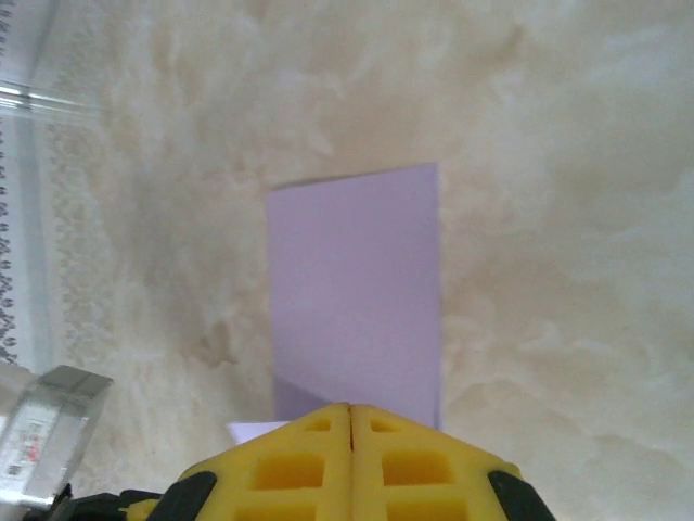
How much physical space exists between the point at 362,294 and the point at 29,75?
0.757m

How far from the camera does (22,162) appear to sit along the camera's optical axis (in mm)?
698

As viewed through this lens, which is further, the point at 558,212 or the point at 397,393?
the point at 397,393

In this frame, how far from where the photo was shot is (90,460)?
0.491 meters

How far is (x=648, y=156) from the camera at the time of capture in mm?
105

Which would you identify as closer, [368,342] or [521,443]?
[521,443]

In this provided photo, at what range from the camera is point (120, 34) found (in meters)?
0.365

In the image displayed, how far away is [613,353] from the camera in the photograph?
112 mm

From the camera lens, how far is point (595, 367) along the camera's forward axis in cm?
11.5

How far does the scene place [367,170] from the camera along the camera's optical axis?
0.562ft

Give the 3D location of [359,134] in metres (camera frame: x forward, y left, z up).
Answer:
(0.174, -0.005, 0.053)

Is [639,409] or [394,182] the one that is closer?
[639,409]

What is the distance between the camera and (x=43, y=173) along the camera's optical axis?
0.617 metres

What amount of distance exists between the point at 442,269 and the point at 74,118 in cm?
51.5

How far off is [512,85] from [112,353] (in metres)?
0.428

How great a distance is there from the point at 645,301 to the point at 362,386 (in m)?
0.107

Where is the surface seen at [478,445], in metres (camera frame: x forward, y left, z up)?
(0.141, -0.044, -0.060)

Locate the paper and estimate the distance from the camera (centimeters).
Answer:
(352, 282), 17.9 centimeters
